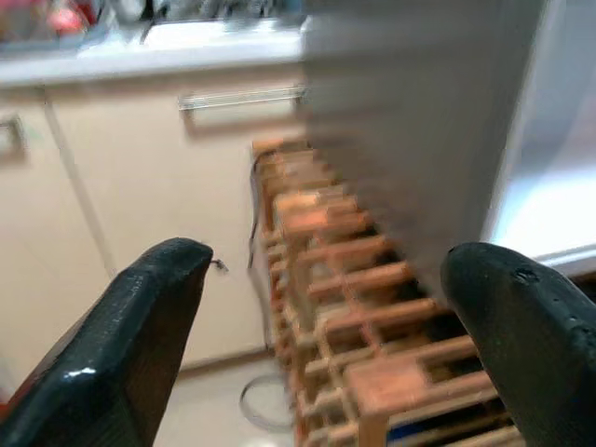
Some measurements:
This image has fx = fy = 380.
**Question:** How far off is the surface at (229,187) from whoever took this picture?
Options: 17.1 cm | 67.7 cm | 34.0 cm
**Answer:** 67.7 cm

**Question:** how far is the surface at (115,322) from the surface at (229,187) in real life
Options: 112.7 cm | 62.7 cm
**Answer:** 62.7 cm

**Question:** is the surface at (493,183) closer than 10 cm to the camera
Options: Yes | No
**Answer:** No

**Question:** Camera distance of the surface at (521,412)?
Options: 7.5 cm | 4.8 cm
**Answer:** 7.5 cm

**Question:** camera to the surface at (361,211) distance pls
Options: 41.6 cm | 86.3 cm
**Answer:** 41.6 cm

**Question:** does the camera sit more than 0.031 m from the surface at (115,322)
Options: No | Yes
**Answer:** Yes

